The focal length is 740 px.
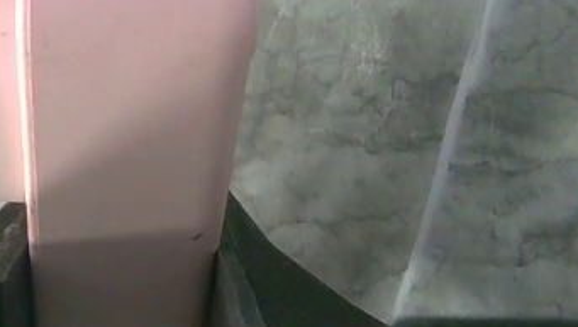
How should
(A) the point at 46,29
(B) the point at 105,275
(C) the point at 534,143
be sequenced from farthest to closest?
1. (C) the point at 534,143
2. (B) the point at 105,275
3. (A) the point at 46,29

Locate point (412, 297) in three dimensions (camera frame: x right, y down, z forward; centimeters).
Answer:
(2.3, 2.6, 15.4)

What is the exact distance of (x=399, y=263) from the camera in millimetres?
155

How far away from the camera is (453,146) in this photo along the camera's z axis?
141mm

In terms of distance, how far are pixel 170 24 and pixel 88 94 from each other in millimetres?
13

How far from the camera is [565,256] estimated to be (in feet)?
0.43

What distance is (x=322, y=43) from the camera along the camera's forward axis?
0.16 m

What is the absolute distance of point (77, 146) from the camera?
0.09 m

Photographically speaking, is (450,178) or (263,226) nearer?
(450,178)

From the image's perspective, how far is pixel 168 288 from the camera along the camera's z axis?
108 mm

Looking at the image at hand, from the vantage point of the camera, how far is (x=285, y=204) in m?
0.17

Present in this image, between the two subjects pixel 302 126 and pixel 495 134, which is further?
pixel 302 126

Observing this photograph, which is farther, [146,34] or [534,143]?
[534,143]

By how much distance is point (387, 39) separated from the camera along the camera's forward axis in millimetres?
146

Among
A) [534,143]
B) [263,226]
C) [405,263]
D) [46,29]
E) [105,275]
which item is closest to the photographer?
[46,29]

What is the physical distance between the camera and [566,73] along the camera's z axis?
0.411ft

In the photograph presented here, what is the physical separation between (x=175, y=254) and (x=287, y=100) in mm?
71

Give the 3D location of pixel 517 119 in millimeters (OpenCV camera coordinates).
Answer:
(38, -8, 132)

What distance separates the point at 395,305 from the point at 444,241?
0.02 metres

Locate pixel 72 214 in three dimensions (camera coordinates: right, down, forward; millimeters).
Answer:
(-29, 7, 95)

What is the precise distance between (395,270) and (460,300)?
0.01m
